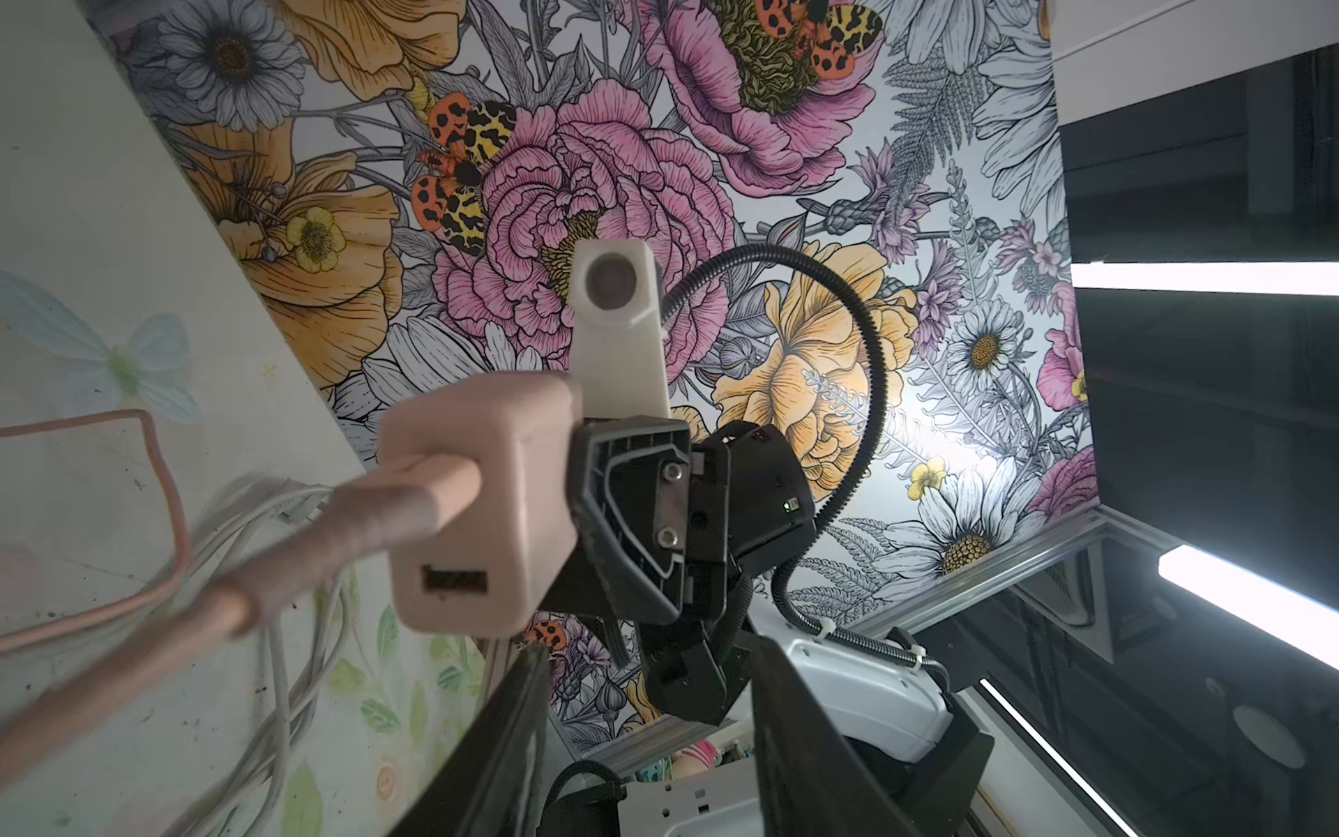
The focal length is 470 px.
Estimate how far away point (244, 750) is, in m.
0.277
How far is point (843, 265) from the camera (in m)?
0.609
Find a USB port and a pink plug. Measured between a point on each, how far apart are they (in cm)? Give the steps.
USB port: at (454, 579), depth ≈ 8.2 cm
Pink plug: at (478, 499), depth ≈ 7.8 cm
Offset in the image plane ≈ 1.5 cm
Depth offset = 8.2 − 7.8 = 0.4 cm
Distance = √(offset in the image plane² + depth offset²) = √(1.5² + 0.4²) = 1.6 cm
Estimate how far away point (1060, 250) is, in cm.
64.9
